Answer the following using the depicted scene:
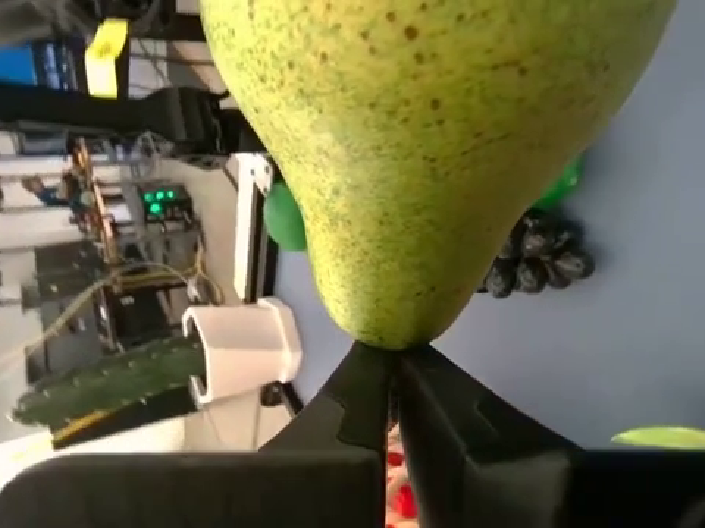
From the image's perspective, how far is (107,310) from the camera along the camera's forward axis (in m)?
4.34

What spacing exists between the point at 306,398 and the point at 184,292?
14.647 feet

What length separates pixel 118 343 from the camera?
4308 mm

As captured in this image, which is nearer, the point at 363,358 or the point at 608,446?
the point at 363,358

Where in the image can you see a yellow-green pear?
[426, 147]

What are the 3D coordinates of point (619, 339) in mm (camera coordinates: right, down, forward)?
(153, 44, 270)

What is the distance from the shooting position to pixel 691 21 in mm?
215

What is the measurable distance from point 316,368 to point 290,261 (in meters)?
0.15

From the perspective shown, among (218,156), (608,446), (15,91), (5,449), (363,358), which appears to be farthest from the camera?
(5,449)

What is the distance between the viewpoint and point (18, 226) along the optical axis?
4320mm

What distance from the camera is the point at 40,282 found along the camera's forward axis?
170.93 inches

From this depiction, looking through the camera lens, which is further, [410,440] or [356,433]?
[410,440]

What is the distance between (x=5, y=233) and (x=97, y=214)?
2.527ft

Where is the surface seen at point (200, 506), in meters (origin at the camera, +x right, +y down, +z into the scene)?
(-0.012, 0.019, 0.036)

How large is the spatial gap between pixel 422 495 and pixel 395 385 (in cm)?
2.5

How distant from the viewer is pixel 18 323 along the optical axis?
4.21 meters

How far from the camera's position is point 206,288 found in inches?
184.95

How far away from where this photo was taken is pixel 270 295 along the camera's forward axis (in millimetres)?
754
